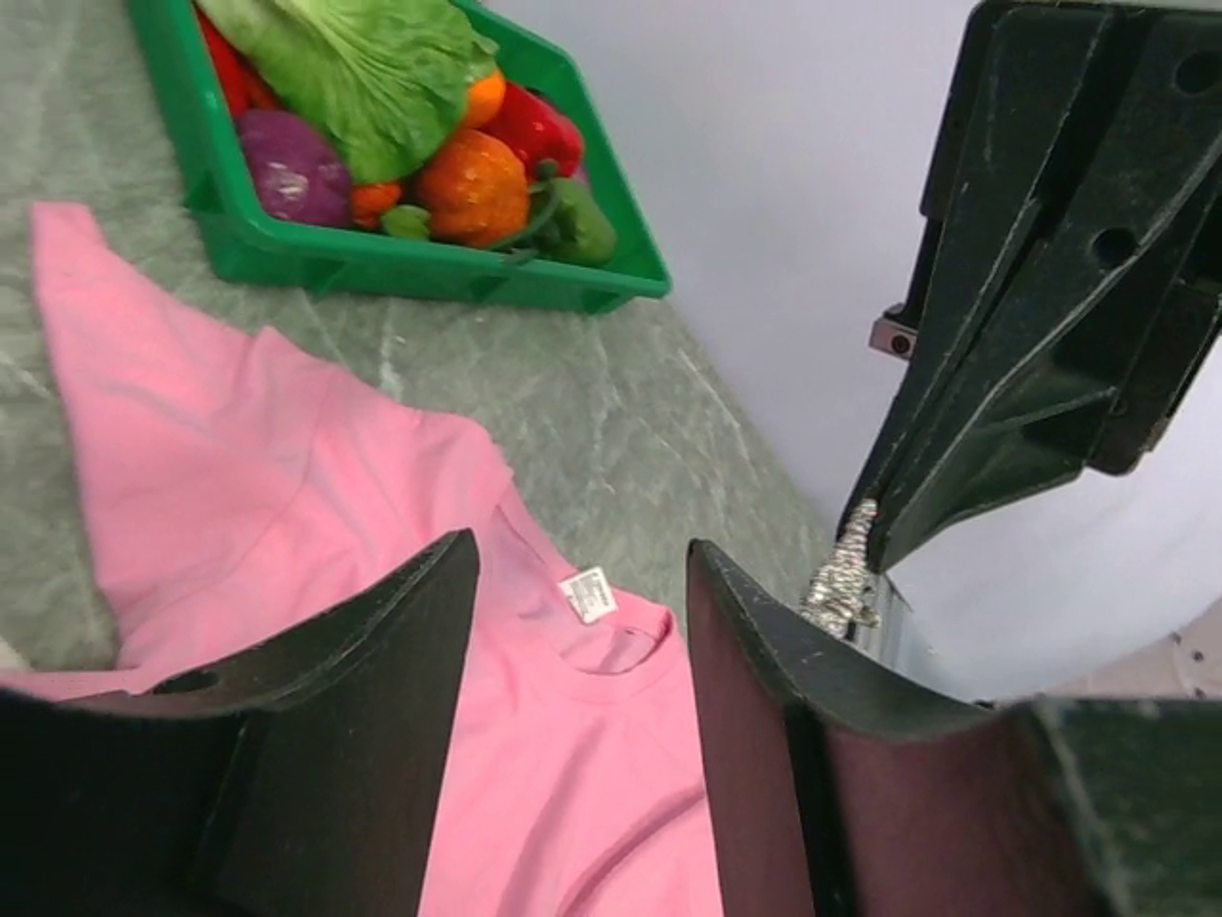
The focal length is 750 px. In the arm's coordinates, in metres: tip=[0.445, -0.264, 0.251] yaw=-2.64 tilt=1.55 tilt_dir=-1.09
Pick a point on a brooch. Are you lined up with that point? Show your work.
Brooch: pixel (841, 574)
Spot straight below the gripper: (182, 772)
Error right in the image ≈ 0.039 m
Error up in the image ≈ -0.003 m
Image right, in the arm's axes = (cos(yaw), sin(yaw)) = (cos(-2.64), sin(-2.64)) = (-0.877, -0.481)
Image up, in the arm's axes = (-sin(yaw), cos(yaw)) = (0.481, -0.877)
Move = error right · image right + error up · image up = 0.039 · (-0.877, -0.481) + (-0.003) · (0.481, -0.877) = (-0.036, -0.016) m
New position = tip + move = (0.445, -0.264) + (-0.036, -0.016) = (0.409, -0.280) m
Distance to move = √((-0.036)² + (-0.016)²) = 0.039 m
Lined up (within 0.02 m)? 0.039 ≥ 0.02, so no
